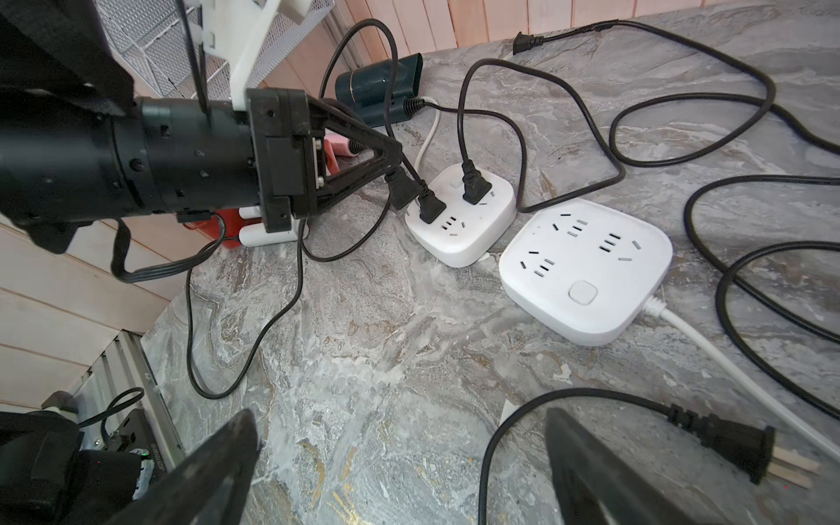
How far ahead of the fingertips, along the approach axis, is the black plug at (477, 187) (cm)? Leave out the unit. 22.5
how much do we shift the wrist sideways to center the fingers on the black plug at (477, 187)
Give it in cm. right by 7.0
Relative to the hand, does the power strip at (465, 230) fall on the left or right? right
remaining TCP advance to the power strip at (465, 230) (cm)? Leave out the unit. 20.5
